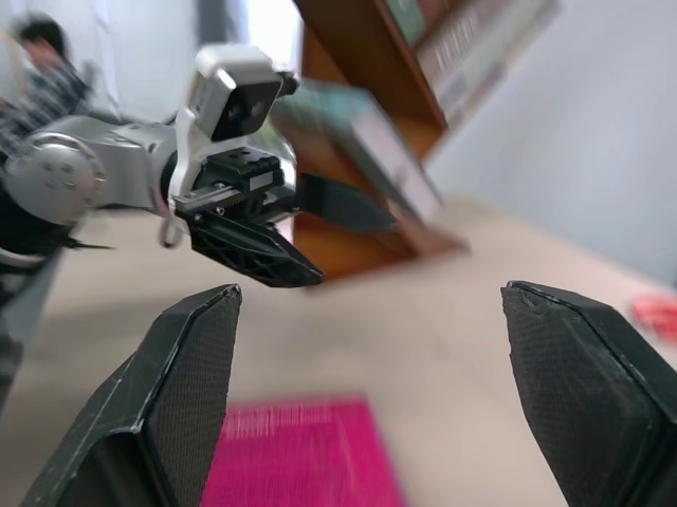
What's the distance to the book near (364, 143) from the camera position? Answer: 38.9 cm
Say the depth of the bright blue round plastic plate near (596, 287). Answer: I can't spot any bright blue round plastic plate.
